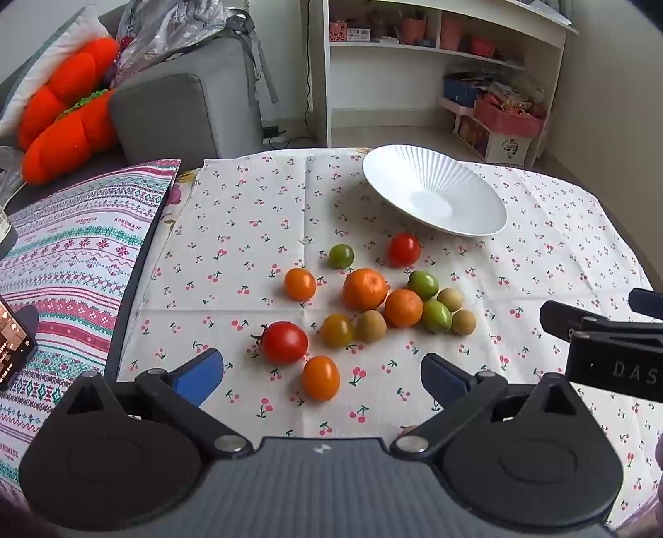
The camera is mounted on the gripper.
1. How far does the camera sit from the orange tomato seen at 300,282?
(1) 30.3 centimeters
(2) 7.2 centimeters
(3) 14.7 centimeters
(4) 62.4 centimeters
1
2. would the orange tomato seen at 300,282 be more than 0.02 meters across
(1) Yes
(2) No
1
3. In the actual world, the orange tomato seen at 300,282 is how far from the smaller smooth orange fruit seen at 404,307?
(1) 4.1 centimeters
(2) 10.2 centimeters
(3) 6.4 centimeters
2
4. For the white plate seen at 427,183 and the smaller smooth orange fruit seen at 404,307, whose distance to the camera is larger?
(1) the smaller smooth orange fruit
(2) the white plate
2
